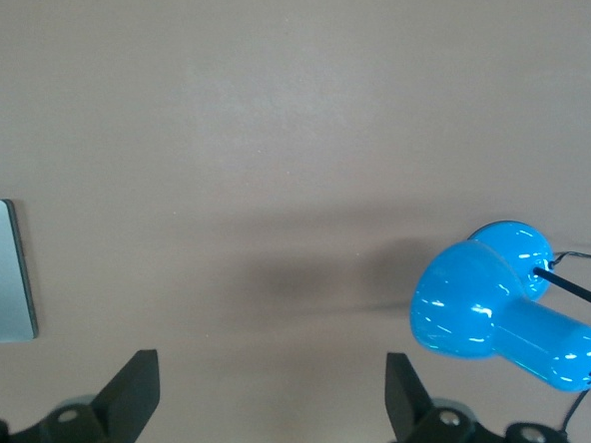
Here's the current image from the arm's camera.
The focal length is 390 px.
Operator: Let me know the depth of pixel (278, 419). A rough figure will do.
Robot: about 60 cm
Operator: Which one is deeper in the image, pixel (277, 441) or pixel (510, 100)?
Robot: pixel (277, 441)
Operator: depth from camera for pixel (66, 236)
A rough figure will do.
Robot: about 55 cm
